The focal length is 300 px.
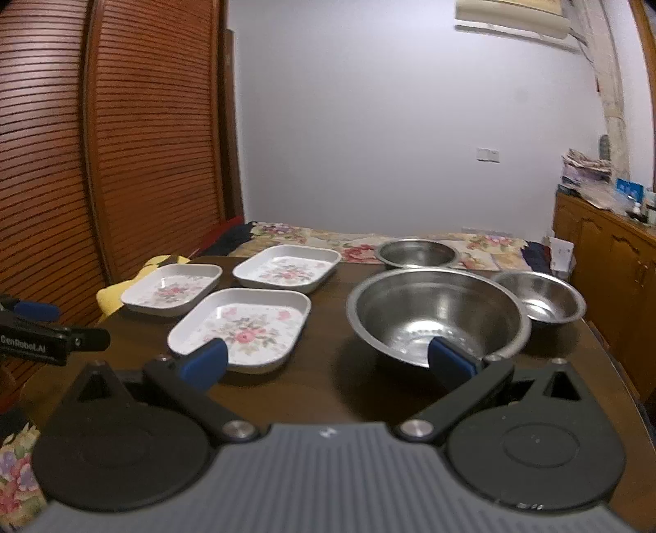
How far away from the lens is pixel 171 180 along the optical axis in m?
1.07

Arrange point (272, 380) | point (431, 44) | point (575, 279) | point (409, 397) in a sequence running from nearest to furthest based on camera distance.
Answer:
point (409, 397) < point (272, 380) < point (575, 279) < point (431, 44)

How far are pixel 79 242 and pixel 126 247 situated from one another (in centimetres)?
19.8

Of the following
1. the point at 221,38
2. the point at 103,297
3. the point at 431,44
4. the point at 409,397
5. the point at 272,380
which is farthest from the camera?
the point at 431,44

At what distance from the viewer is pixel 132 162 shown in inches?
33.55

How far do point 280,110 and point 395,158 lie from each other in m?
0.98

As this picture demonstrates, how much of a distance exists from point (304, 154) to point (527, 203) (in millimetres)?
1766

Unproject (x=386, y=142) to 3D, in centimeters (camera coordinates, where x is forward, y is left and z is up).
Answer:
(205.5, -40.0, 92.4)

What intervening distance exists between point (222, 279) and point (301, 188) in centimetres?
199.2

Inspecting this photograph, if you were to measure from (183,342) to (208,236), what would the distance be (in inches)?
45.23

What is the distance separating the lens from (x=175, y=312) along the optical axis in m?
0.37

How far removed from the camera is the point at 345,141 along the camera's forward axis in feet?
6.99

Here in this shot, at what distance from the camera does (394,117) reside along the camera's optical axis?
1.97 m

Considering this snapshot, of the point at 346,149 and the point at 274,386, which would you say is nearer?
the point at 274,386

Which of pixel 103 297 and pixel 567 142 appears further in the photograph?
pixel 567 142

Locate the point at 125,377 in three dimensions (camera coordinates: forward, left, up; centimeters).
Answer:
(7.6, 6.6, -3.4)

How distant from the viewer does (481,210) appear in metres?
2.04

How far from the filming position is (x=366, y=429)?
5.7 centimetres

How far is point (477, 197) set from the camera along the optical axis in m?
2.01

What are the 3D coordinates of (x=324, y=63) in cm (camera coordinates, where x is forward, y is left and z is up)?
(192.0, 5.1, 155.7)

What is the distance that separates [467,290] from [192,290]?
39.4cm

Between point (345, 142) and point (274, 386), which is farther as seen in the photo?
point (345, 142)

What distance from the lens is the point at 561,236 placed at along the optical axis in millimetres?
1711
